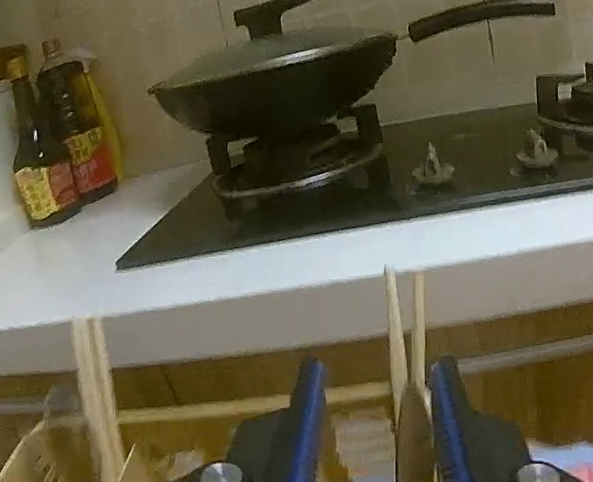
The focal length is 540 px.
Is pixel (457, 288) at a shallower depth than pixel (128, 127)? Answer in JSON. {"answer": true}
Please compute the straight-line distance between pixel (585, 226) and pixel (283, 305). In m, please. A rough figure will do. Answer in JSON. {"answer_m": 0.23}
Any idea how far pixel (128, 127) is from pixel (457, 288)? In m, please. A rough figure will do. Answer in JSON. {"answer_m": 0.82}
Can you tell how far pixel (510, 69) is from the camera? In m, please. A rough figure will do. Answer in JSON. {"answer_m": 0.84}
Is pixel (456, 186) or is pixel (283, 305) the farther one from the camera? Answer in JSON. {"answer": "pixel (456, 186)"}
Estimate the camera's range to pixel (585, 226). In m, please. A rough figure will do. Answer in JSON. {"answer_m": 0.35}
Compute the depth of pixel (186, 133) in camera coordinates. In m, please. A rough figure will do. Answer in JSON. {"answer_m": 0.98}
